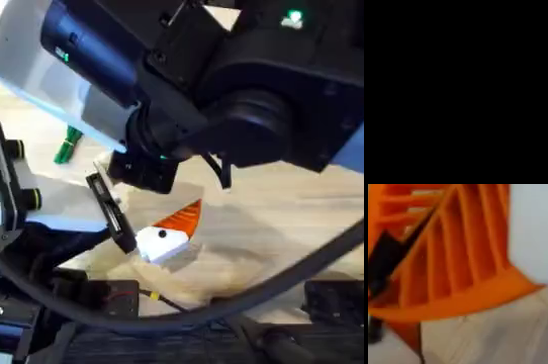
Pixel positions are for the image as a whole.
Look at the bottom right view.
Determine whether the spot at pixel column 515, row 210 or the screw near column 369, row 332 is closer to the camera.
the spot at pixel column 515, row 210

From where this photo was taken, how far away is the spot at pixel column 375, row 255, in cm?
15.6 cm

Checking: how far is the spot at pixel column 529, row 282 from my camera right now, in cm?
11.7 cm

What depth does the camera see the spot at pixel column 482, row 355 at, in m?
0.351 m

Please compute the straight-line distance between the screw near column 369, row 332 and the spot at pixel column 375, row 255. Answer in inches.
1.3 in

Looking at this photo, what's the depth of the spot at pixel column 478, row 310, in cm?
12.8 cm

